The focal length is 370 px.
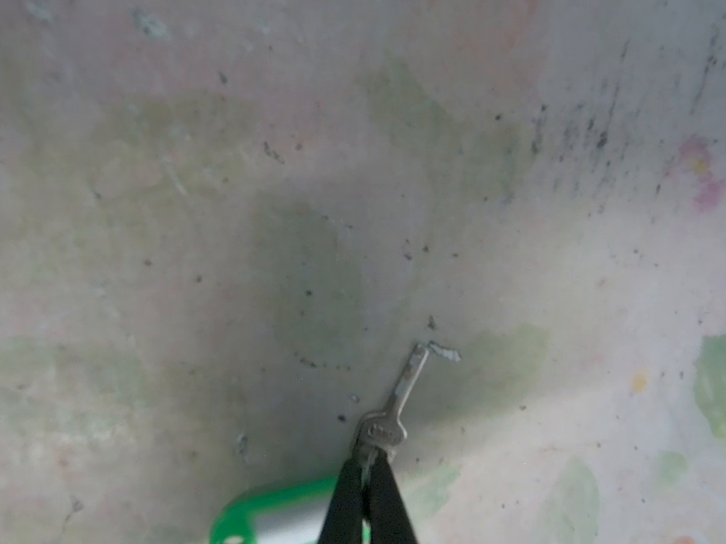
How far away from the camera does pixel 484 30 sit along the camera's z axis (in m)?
0.091

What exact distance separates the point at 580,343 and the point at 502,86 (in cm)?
7.9

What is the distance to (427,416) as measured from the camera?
110 mm

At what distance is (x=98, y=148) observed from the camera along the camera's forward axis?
2.90 inches

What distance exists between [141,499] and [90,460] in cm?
1.5

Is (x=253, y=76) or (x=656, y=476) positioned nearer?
(x=253, y=76)

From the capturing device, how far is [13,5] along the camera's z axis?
0.216ft

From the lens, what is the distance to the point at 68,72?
0.070 metres

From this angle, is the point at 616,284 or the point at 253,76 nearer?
the point at 253,76

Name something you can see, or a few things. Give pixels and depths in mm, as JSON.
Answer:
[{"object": "key", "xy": [388, 427], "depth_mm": 107}]

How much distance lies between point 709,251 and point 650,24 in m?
0.076

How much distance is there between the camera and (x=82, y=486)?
0.086 m

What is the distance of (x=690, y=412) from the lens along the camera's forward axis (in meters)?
0.146

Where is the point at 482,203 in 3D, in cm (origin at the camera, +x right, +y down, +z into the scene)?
(3.3, -1.7, 10.1)

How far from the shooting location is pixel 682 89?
0.369 ft

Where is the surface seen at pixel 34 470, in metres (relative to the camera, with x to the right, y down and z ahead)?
(-0.072, 0.041, 0.082)

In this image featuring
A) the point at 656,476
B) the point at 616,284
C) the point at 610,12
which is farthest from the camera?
the point at 656,476

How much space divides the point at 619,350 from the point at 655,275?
2.6cm
